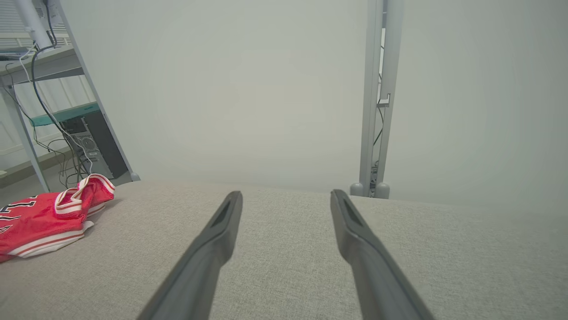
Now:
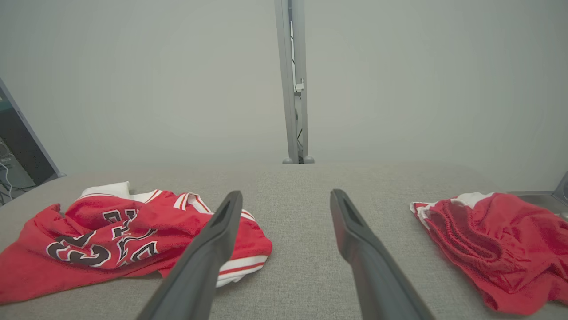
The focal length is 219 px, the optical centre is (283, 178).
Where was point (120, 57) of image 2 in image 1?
[196, 68]
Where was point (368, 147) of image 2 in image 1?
[464, 181]
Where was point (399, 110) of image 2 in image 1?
[516, 138]
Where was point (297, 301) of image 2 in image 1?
out of view
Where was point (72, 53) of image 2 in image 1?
[154, 63]
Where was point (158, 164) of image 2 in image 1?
[219, 175]
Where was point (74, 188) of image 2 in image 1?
[139, 199]
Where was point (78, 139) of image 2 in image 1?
[151, 144]
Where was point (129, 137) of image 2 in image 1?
[196, 146]
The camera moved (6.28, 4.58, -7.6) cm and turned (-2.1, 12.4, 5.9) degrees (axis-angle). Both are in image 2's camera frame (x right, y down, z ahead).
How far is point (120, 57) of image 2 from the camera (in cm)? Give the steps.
In image 1: (196, 68)
Lens distortion: small
With the camera's turn undone = (196, 68) rotated by (2.1, -12.4, -5.9) degrees = (119, 56)
Disparity in x = 119 - 120 = -1 px, too small to triangulate
Depth ~ 65.7 cm
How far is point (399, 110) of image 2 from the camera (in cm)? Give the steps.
In image 1: (516, 138)
Lens distortion: too large to triangulate
Depth ~ 67.7 cm
